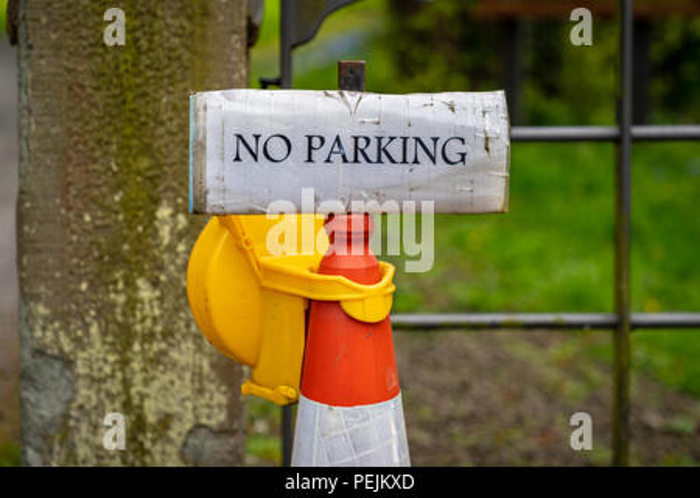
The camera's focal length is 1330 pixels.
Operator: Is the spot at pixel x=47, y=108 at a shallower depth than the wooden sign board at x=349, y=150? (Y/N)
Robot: N.
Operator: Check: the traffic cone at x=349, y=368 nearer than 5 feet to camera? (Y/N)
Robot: N.
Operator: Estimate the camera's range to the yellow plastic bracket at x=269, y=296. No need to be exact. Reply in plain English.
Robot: The depth at the yellow plastic bracket at x=269, y=296 is 6 feet.
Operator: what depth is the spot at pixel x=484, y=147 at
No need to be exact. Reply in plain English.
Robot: The picture puts the spot at pixel x=484, y=147 at a depth of 6 feet.
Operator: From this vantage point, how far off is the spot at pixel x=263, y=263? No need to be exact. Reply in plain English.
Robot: Along the camera's viewing axis, the spot at pixel x=263, y=263 is 6 feet out.
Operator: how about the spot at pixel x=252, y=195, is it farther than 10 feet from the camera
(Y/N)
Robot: N.
